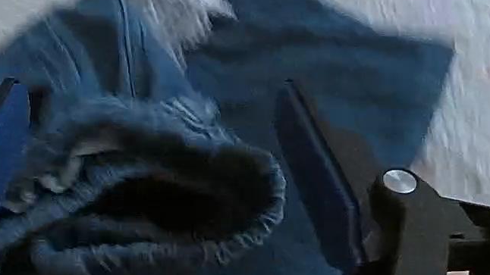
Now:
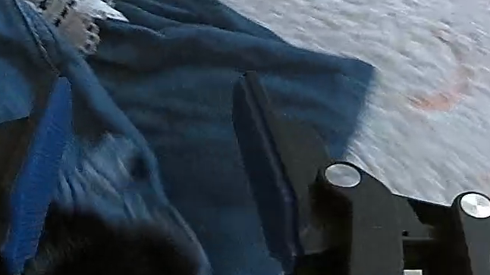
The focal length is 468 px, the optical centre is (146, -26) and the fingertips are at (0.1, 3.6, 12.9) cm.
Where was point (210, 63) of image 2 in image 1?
[310, 45]
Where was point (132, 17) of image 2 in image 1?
[238, 12]
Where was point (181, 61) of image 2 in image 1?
[285, 45]
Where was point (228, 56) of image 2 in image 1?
[326, 39]
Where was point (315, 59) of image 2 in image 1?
[401, 41]
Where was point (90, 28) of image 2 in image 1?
[204, 23]
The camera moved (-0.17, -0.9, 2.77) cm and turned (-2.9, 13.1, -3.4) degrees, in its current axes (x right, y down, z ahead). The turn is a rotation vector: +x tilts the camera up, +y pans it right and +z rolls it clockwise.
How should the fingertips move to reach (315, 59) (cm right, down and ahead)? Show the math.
Match in image 1: (401, 41)
Lens distortion: too large to triangulate
Depth: about 15.6 cm
Right of the camera: about 6.0 cm
Down from the camera: about 3.0 cm
From the fingertips = (right, down, depth) - fingertips = (6.0, 3.0, 15.6) - (0.1, 3.6, 12.9) = (5.9, -0.6, 2.7) cm
If I closed now, would that point be between the fingertips? no
